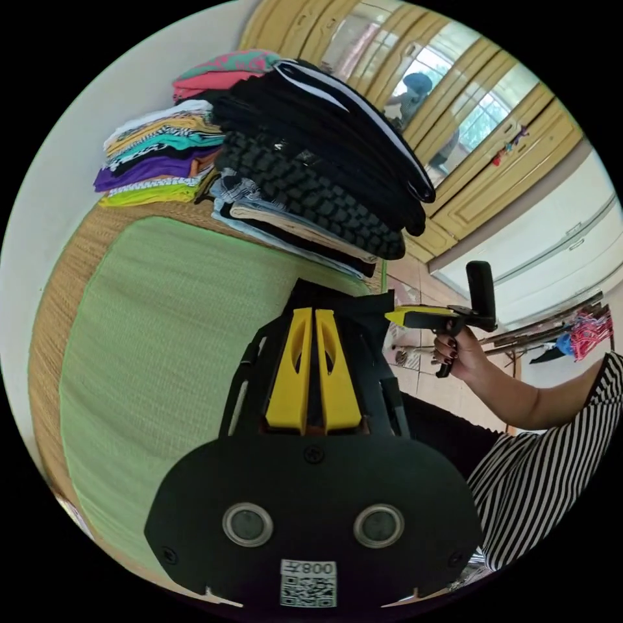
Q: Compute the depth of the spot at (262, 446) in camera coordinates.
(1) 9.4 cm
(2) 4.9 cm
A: (2)
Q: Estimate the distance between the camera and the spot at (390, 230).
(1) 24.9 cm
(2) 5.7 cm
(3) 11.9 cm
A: (1)
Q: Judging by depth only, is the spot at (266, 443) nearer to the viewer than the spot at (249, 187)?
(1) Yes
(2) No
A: (1)
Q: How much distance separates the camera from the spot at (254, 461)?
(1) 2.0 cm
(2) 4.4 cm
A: (2)
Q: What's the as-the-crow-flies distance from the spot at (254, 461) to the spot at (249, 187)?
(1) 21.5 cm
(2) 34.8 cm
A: (2)
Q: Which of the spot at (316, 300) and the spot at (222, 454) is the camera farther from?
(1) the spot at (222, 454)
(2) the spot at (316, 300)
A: (2)
